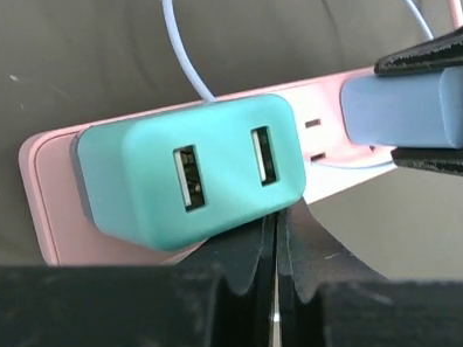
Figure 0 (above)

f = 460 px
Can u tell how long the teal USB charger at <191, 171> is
5.1cm

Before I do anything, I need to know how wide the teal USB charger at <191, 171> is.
2.6cm

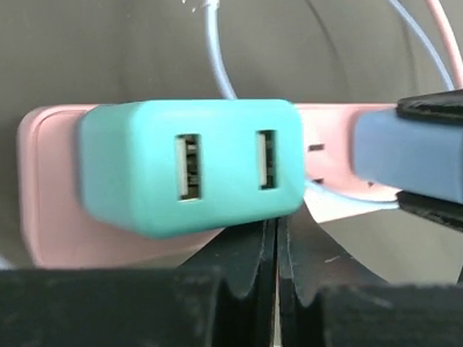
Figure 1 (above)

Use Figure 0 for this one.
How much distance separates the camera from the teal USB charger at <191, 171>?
9.0cm

